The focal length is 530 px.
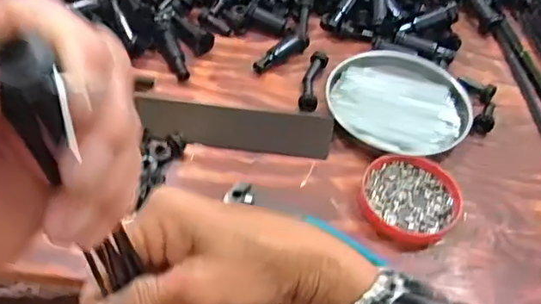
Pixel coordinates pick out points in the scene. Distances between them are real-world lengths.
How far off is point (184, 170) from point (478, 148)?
0.920ft

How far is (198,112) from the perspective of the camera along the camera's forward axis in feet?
1.626

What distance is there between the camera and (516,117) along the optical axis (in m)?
0.554

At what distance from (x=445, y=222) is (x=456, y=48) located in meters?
0.238

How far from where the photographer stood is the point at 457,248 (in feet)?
1.455

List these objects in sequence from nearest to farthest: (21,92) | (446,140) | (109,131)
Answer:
(21,92), (109,131), (446,140)

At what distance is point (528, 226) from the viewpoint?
46.7cm

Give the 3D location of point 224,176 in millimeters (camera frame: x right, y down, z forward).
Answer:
(-41, 22, 461)

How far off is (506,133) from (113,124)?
471mm

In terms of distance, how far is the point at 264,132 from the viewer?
496 millimetres

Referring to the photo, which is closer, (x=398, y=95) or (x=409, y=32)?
(x=398, y=95)

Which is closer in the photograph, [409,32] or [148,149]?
[148,149]

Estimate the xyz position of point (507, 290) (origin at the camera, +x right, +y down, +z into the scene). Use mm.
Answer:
(184, 108, 423)

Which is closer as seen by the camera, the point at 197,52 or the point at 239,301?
the point at 239,301

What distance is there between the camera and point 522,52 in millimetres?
625

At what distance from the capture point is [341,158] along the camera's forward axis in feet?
1.607

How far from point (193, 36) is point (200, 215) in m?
0.341

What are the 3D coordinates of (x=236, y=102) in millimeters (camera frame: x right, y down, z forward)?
(-33, -47, 518)

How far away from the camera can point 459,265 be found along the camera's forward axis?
1.417ft

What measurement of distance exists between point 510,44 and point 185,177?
417 millimetres

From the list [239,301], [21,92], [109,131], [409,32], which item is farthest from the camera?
[409,32]

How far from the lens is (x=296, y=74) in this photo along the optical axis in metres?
0.558

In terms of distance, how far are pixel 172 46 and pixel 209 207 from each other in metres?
0.319
